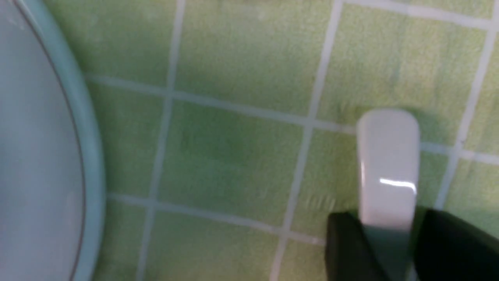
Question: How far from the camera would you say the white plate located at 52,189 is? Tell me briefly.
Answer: The distance from the camera to the white plate located at 52,189 is 10.8cm.

